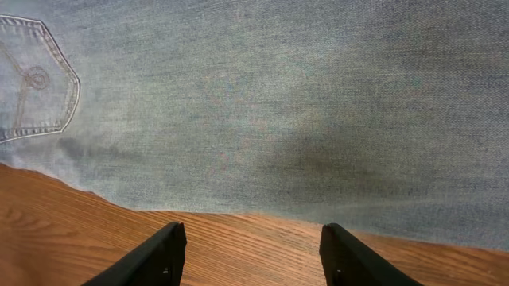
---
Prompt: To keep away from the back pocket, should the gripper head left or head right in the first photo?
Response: right

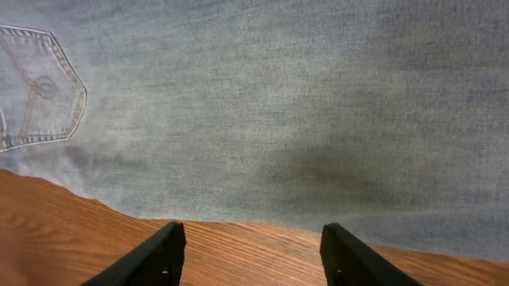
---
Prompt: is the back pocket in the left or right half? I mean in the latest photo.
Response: left

